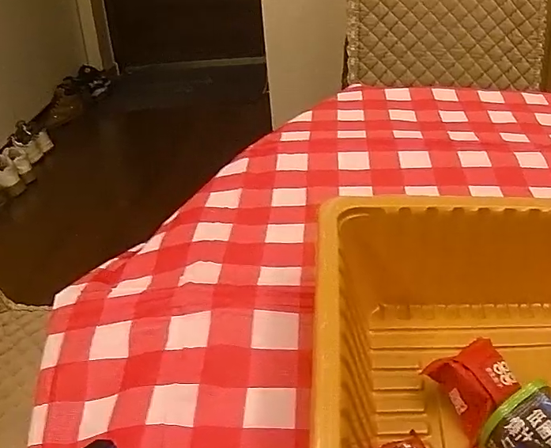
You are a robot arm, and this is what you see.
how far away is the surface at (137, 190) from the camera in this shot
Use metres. It's about 2.09 m away.
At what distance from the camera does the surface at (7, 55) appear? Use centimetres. Maybe 230 cm.
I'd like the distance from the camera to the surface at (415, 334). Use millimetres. It's 339 mm away.
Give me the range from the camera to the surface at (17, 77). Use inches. About 94 in.
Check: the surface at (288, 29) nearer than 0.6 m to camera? no
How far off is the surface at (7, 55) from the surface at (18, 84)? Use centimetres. The distance is about 15 cm.
